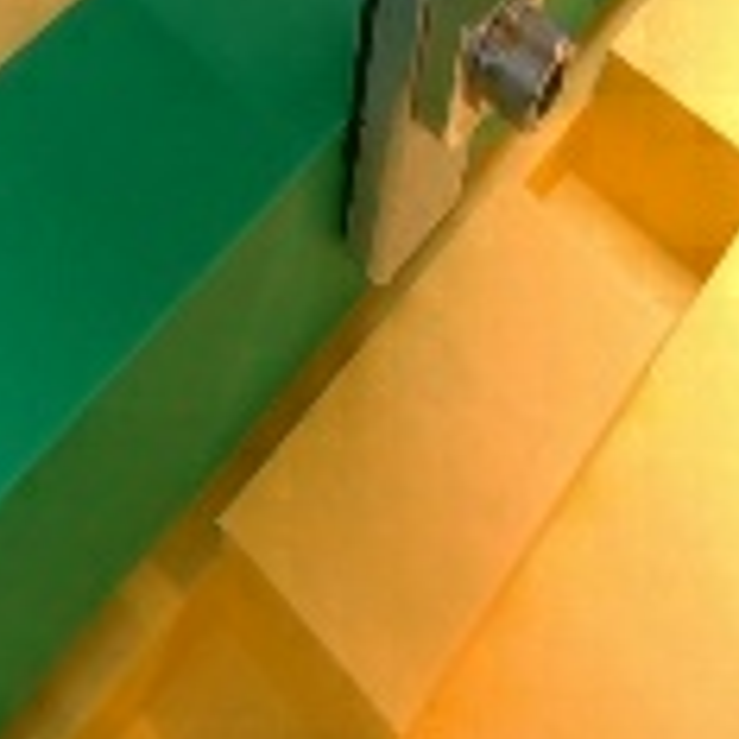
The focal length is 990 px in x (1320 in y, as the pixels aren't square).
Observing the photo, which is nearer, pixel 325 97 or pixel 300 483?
pixel 325 97

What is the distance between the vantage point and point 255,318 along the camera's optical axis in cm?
12.8

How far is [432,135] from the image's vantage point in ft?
0.39

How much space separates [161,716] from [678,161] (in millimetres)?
119

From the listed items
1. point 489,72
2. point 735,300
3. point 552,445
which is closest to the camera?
point 489,72

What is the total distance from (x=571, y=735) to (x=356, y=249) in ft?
0.19

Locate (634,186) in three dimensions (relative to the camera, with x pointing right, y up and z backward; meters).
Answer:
(0.050, 0.027, -0.199)

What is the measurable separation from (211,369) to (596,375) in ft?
0.21

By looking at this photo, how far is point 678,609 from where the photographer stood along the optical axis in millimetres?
154

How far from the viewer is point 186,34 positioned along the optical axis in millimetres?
124

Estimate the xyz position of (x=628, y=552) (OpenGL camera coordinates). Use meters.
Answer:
(0.038, -0.020, -0.157)

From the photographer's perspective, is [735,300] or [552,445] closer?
[552,445]

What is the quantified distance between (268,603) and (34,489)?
5.0cm

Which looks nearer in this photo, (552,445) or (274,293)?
(274,293)

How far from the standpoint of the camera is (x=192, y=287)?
10.9 centimetres

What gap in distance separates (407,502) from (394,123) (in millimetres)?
46

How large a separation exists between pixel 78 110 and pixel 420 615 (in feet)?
0.22

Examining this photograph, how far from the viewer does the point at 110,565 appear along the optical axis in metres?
0.13

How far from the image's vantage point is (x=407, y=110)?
0.11 metres

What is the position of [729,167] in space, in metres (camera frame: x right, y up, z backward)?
(0.063, 0.027, -0.186)

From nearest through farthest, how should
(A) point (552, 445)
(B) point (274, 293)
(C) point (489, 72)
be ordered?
(C) point (489, 72)
(B) point (274, 293)
(A) point (552, 445)

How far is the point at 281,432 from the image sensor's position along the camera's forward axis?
154 millimetres

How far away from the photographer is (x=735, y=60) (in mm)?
192
